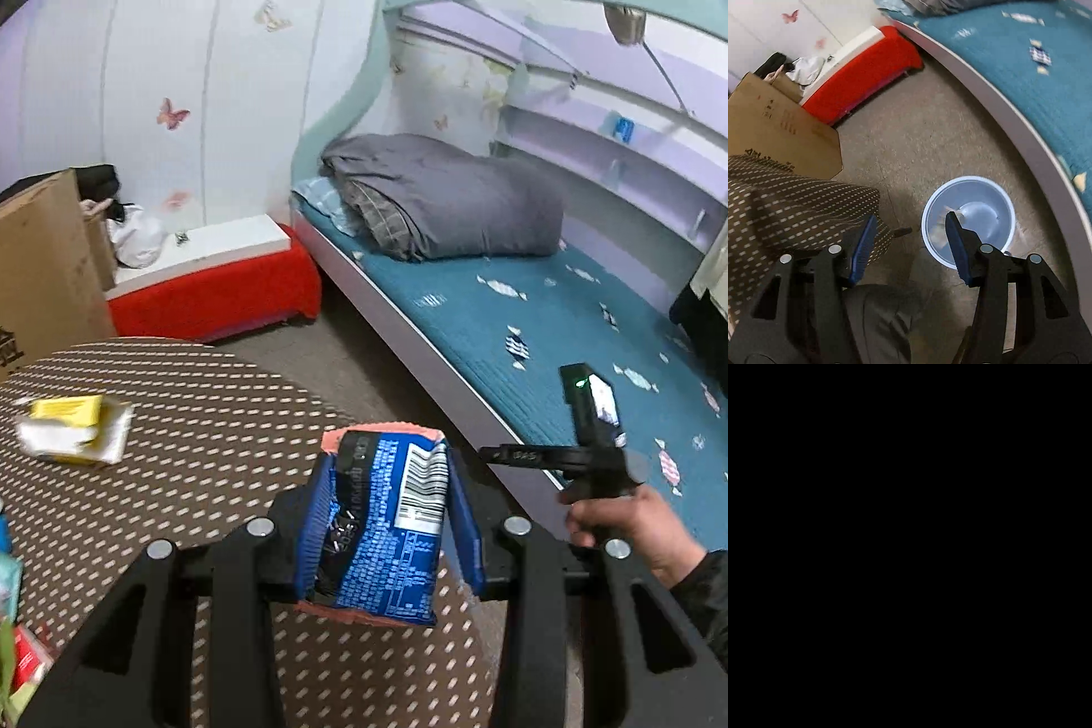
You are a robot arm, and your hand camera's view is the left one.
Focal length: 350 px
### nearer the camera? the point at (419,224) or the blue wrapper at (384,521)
blue wrapper at (384,521)

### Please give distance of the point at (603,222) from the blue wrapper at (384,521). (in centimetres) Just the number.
177.2

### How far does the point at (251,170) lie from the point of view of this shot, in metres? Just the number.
1.172

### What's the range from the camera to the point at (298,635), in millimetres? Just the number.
142

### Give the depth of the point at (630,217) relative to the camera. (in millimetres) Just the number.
1106

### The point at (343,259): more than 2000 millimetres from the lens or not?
no

